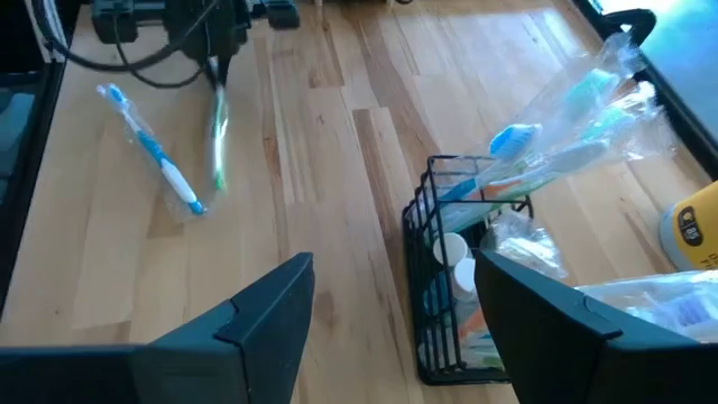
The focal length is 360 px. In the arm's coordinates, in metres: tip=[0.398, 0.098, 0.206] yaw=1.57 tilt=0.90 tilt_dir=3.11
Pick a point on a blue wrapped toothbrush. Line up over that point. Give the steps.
Blue wrapped toothbrush: at (169, 172)
Spot straight below the gripper: (369, 359)
Gap right in the image ~ -0.194 m
Gap up in the image ~ 0.163 m
Image right, in the arm's axes = (cos(yaw), sin(yaw)) = (cos(1.57), sin(1.57)) = (0.001, 1.000)
Image up, in the arm's axes = (-sin(yaw), cos(yaw)) = (-1.000, 0.001)
Move = gap right * image right + gap up * image up = -0.194 * (0.001, 1.000) + 0.163 * (-1.000, 0.001) = (-0.163, -0.194) m
New position = tip + move = (0.398, 0.098) + (-0.163, -0.194) = (0.235, -0.096) m
Distance to move = sqrt((-0.163)**2 + (-0.194)**2) = 0.253 m
Lined up before the move (within 0.02 m)? 0.253 >= 0.02, so no
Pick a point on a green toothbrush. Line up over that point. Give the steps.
Green toothbrush: at (219, 147)
Spot straight below the gripper: (369, 359)
Gap right in the image ~ -0.157 m
Gap up in the image ~ 0.201 m
Image right, in the arm's axes = (cos(yaw), sin(yaw)) = (cos(1.57), sin(1.57)) = (0.001, 1.000)
Image up, in the arm's axes = (-sin(yaw), cos(yaw)) = (-1.000, 0.001)
Move = gap right * image right + gap up * image up = -0.157 * (0.001, 1.000) + 0.201 * (-1.000, 0.001) = (-0.201, -0.157) m
New position = tip + move = (0.398, 0.098) + (-0.201, -0.157) = (0.197, -0.059) m
Distance to move = sqrt((-0.201)**2 + (-0.157)**2) = 0.255 m
Lined up before the move (within 0.02 m)? 0.255 >= 0.02, so no
